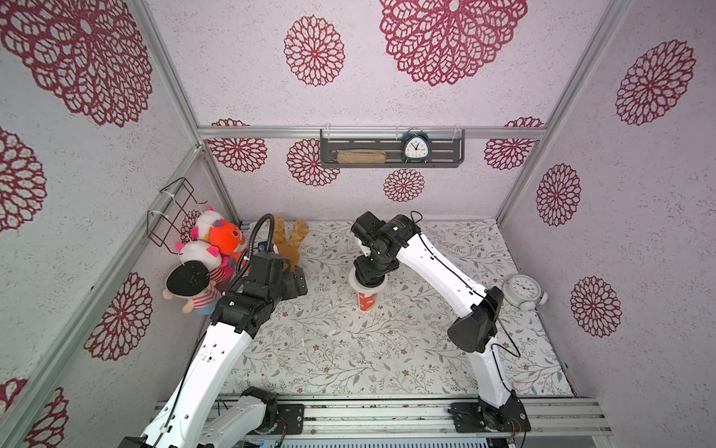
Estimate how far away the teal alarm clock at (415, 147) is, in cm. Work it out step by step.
True span ≈ 9.3 cm
Edges: (415, 133), (415, 161)
Span in the image = 161 − 133 = 28 px
Focal length ≈ 280 px
Distance = focal length × true span / span in the image = 280 × 9.3 / 28 = 93.0 cm
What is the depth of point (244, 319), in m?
0.476
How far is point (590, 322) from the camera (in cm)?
81.4
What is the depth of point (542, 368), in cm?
84.4
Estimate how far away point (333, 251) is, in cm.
113.9
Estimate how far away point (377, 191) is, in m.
1.171
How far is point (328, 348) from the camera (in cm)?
88.6
